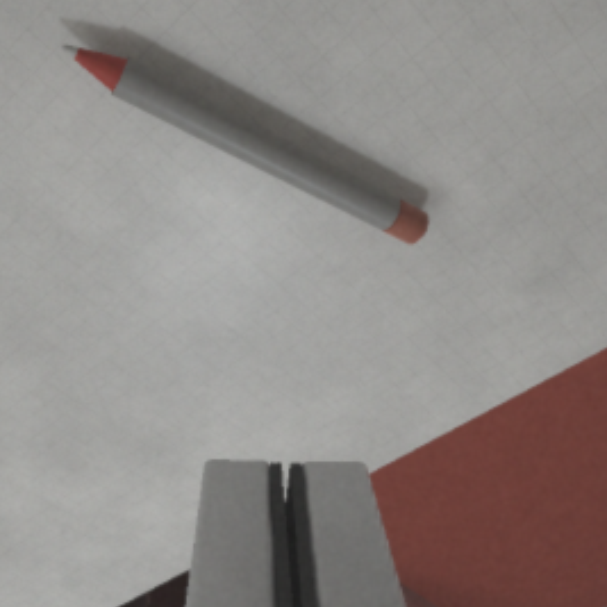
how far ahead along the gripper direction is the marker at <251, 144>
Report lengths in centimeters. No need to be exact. About 12 centimeters along the axis.
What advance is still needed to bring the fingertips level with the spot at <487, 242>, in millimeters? 131 millimeters.
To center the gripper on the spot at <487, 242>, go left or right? That's right.
